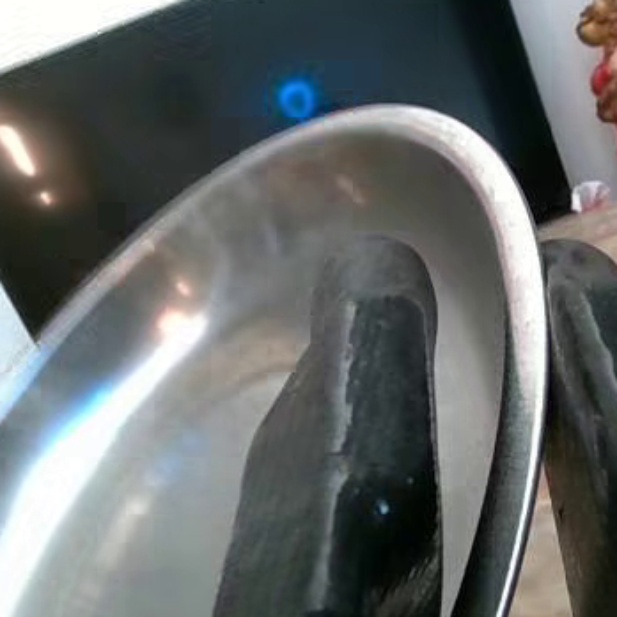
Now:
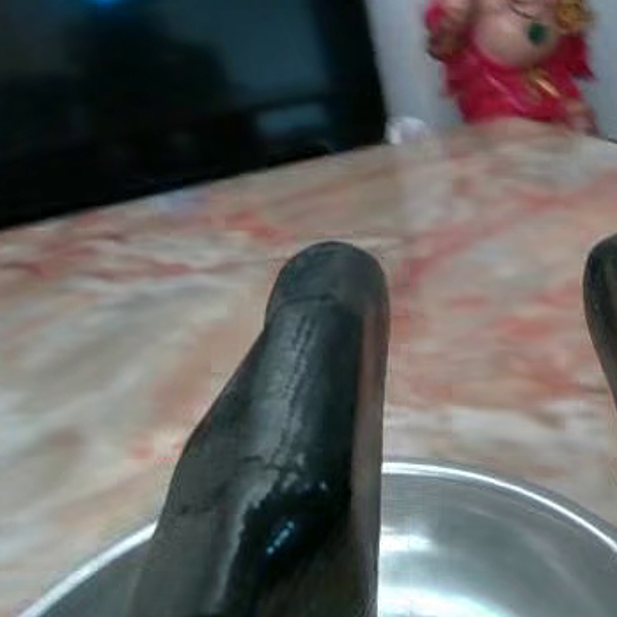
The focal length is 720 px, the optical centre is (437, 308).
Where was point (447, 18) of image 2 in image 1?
[614, 81]
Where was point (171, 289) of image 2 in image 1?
hidden
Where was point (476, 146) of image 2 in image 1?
out of view
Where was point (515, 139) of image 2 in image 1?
out of view
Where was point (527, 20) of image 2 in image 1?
out of view
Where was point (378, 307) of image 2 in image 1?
on the gripper
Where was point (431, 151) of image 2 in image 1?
out of view
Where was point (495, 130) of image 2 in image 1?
out of view
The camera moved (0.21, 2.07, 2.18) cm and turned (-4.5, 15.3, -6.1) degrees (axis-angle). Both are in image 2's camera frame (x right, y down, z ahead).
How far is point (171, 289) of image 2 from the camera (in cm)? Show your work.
Same point in image 1: hidden, so can't triangulate
Depth ≈ 51.3 cm
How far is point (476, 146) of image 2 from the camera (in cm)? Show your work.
Same point in image 1: out of view, so can't triangulate
Depth ≈ 80.7 cm
